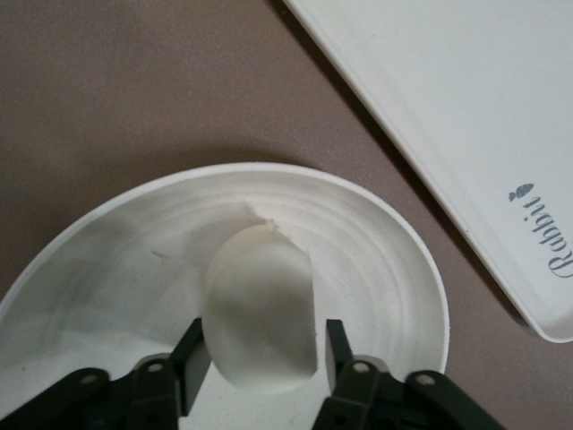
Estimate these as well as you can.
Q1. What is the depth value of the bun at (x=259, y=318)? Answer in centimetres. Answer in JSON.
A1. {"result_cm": 12.6}

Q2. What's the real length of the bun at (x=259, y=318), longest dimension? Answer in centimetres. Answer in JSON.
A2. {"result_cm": 6.5}

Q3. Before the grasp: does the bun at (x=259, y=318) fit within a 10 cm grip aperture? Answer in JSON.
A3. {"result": true}

